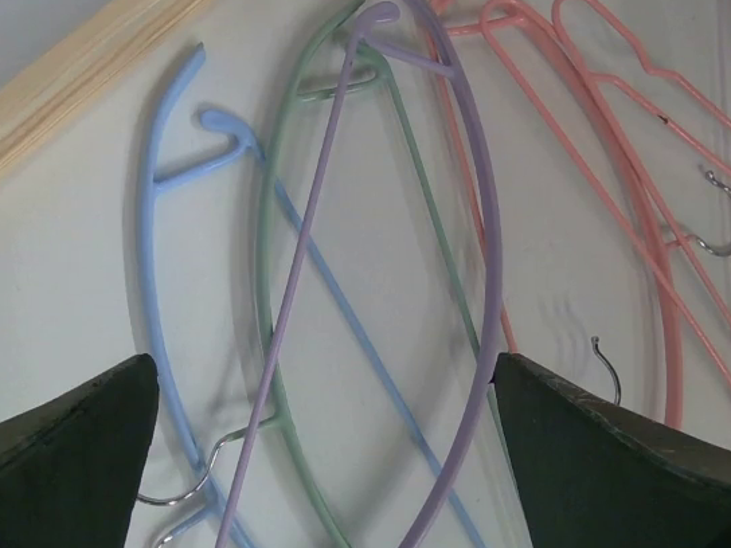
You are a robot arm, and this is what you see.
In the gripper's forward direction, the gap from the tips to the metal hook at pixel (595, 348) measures 11.7 centimetres.
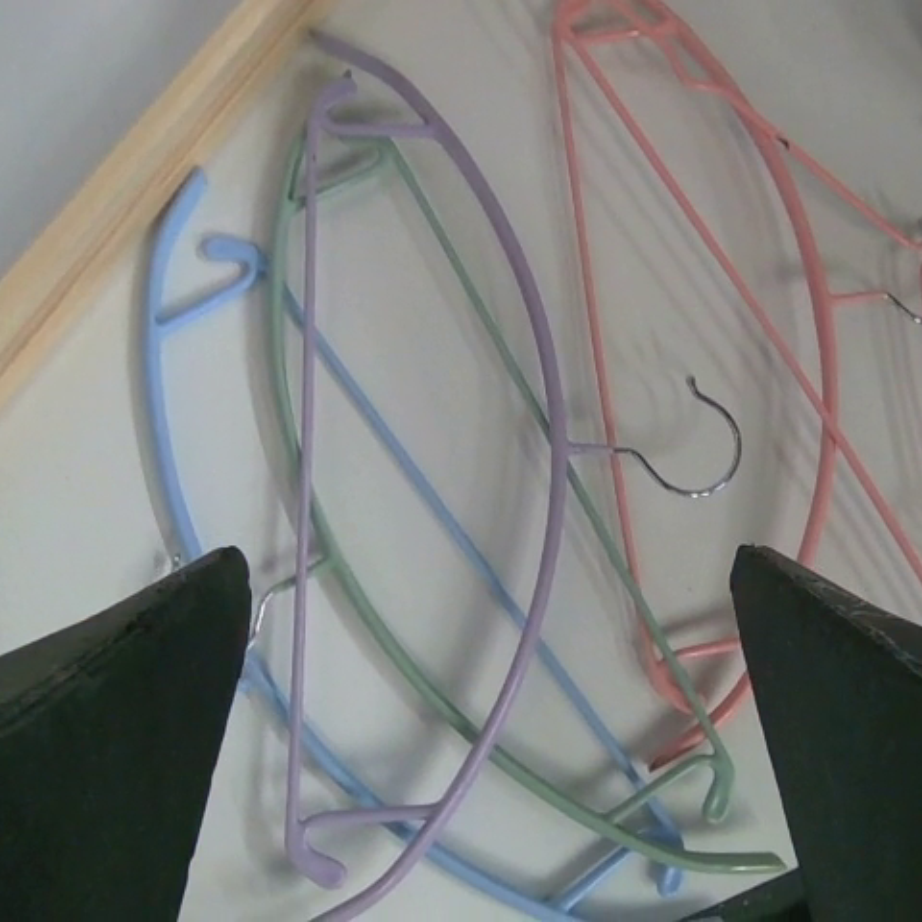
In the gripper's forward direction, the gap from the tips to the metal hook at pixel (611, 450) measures 17.7 centimetres.
